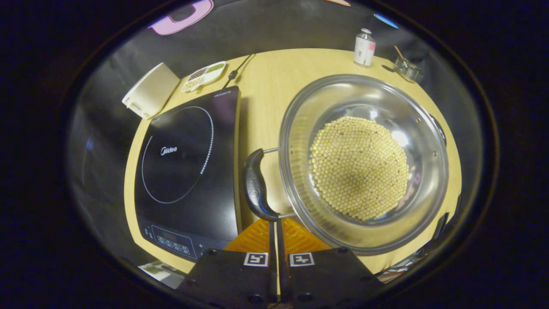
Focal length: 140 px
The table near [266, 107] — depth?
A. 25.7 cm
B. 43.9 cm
A. 25.7 cm
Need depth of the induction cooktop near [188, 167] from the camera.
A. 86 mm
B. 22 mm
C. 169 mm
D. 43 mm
C. 169 mm
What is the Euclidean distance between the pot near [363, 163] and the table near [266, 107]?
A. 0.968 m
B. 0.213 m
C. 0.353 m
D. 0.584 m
B. 0.213 m
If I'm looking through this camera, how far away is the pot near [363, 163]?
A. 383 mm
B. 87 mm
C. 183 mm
C. 183 mm
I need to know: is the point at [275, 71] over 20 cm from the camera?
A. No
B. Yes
B. Yes
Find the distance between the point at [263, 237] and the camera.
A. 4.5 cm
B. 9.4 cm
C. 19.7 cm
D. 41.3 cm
B. 9.4 cm
